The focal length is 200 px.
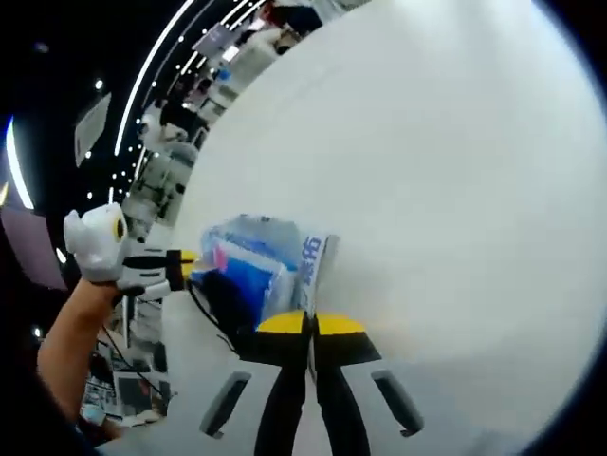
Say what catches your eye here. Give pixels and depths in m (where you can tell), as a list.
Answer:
- white tabletop (455, 190): 0.114 m
- pouch (223, 290)

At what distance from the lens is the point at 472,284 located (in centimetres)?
8.9

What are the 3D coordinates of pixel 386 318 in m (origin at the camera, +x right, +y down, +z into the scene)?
(0.054, 0.064, 0.119)

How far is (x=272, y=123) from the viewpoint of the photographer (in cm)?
36.1

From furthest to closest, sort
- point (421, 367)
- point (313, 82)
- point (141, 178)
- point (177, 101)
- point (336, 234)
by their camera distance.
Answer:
point (141, 178), point (177, 101), point (313, 82), point (336, 234), point (421, 367)

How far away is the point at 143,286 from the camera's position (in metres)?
0.17

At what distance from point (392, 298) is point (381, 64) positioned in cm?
30.9

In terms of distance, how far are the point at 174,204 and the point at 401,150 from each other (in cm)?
530.8

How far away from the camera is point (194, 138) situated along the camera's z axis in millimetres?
2386

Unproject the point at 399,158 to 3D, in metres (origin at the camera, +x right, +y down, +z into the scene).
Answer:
(0.080, -0.057, 0.154)

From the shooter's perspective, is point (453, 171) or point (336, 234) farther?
point (336, 234)

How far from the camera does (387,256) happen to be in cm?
13.6

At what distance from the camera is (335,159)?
0.676ft

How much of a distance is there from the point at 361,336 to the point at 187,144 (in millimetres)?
3226

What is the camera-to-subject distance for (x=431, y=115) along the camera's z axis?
0.14 m

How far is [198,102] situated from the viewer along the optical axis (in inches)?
100.96

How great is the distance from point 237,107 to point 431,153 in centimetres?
81.2

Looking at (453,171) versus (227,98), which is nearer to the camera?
(453,171)
